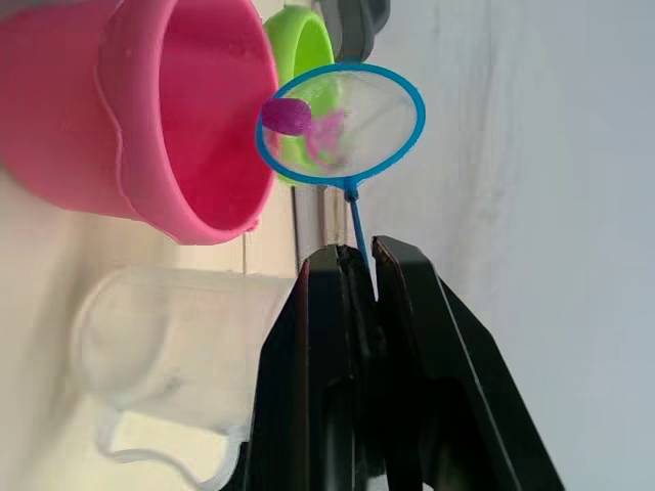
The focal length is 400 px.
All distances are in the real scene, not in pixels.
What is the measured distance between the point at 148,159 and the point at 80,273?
0.367 ft

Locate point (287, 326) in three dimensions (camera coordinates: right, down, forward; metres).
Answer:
(-0.006, 0.014, 0.067)

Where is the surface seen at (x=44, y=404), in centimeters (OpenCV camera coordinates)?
(-14.6, 8.5, 20.7)

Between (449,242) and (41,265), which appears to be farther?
(449,242)

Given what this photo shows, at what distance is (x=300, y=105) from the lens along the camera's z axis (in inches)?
7.35

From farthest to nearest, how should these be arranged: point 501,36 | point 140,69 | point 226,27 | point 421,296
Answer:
point 501,36, point 226,27, point 140,69, point 421,296

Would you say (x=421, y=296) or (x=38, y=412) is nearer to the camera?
(x=421, y=296)

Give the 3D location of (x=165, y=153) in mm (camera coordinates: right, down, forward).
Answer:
(-58, -32, 146)

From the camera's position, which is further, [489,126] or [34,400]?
[489,126]

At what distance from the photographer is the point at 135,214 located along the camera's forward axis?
7.11 inches

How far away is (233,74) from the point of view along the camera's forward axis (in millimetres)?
213

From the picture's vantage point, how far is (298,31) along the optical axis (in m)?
0.258

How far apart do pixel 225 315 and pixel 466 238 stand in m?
0.489

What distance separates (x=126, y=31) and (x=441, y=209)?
56.3 centimetres

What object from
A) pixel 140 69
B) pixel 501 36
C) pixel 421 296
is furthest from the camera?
pixel 501 36

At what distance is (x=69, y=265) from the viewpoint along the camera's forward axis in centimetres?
21.0

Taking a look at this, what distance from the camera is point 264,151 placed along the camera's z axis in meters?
0.180

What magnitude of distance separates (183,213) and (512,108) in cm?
57.1

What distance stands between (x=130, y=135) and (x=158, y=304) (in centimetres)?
12.3

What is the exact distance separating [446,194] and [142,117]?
55.6 centimetres

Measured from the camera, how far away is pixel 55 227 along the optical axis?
0.199m

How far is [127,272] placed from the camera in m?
0.242

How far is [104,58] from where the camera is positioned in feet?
0.454
